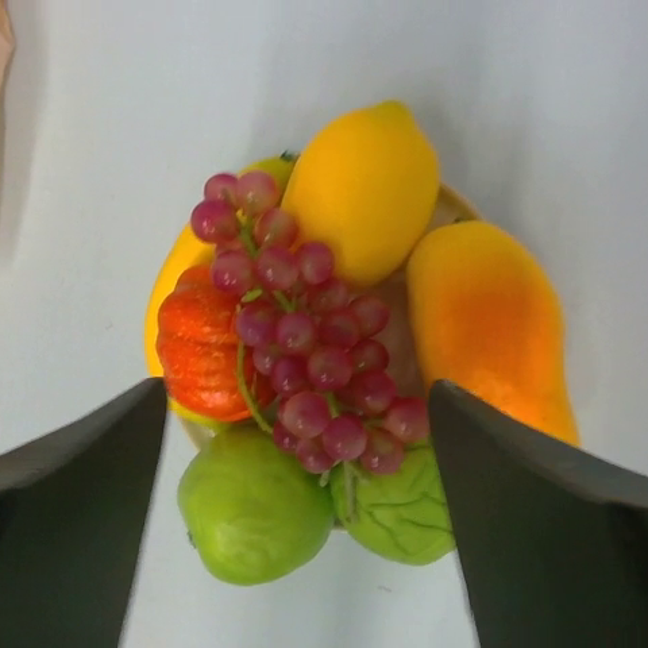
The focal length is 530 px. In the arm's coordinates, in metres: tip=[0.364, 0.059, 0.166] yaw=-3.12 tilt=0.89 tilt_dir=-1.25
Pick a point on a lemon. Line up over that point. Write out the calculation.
Lemon: at (363, 189)
Going straight down, the gripper lands at: (364, 358)
Error right in the image: about 0.001 m
Error up in the image: about 0.070 m
Image right, in the arm's axes = (cos(yaw), sin(yaw)) = (cos(-3.12), sin(-3.12)) = (-1.000, -0.022)
Image up, in the arm's axes = (-sin(yaw), cos(yaw)) = (0.022, -1.000)
Move = error right * image right + error up * image up = 0.001 * (-1.000, -0.022) + 0.070 * (0.022, -1.000) = (0.001, -0.070) m
Goal = tip + move = (0.364, 0.059) + (0.001, -0.070) = (0.365, -0.011) m
Length of the move = sqrt(0.001^2 + (-0.070)^2) = 0.070 m
Already lined up (within 0.02 m)? 0.070 >= 0.02, so no
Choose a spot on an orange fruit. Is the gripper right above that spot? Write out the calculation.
Orange fruit: at (492, 324)
Going straight down, the gripper lands at: (364, 358)
Error right in the image: about 0.051 m
Error up in the image: about 0.014 m
Image right, in the arm's axes = (cos(yaw), sin(yaw)) = (cos(-3.12), sin(-3.12)) = (-1.000, -0.022)
Image up, in the arm's axes = (-sin(yaw), cos(yaw)) = (0.022, -1.000)
Move = error right * image right + error up * image up = 0.051 * (-1.000, -0.022) + 0.014 * (0.022, -1.000) = (-0.051, -0.015) m
Goal = tip + move = (0.364, 0.059) + (-0.051, -0.015) = (0.313, 0.044) m
Length of the move = sqrt((-0.051)^2 + (-0.015)^2) = 0.053 m
Lined up (within 0.02 m)? 0.053 >= 0.02, so no
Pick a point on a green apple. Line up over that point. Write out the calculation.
Green apple: at (253, 506)
Going straight down, the gripper lands at: (364, 358)
Error right in the image: about -0.052 m
Error up in the image: about -0.071 m
Image right, in the arm's axes = (cos(yaw), sin(yaw)) = (cos(-3.12), sin(-3.12)) = (-1.000, -0.022)
Image up, in the arm's axes = (-sin(yaw), cos(yaw)) = (0.022, -1.000)
Move = error right * image right + error up * image up = -0.052 * (-1.000, -0.022) + (-0.071) * (0.022, -1.000) = (0.050, 0.072) m
Goal = tip + move = (0.364, 0.059) + (0.050, 0.072) = (0.414, 0.131) m
Length of the move = sqrt(0.050^2 + 0.072^2) = 0.088 m
Already lined up (within 0.02 m)? 0.088 >= 0.02, so no
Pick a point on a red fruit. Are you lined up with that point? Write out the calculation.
Red fruit: at (201, 358)
Going straight down, the gripper lands at: (364, 358)
Error right in the image: about -0.074 m
Error up in the image: about -0.002 m
Image right, in the arm's axes = (cos(yaw), sin(yaw)) = (cos(-3.12), sin(-3.12)) = (-1.000, -0.022)
Image up, in the arm's axes = (-sin(yaw), cos(yaw)) = (0.022, -1.000)
Move = error right * image right + error up * image up = -0.074 * (-1.000, -0.022) + (-0.002) * (0.022, -1.000) = (0.074, 0.004) m
Goal = tip + move = (0.364, 0.059) + (0.074, 0.004) = (0.438, 0.063) m
Length of the move = sqrt(0.074^2 + 0.004^2) = 0.074 m
Lined up (within 0.02 m)? 0.074 >= 0.02, so no
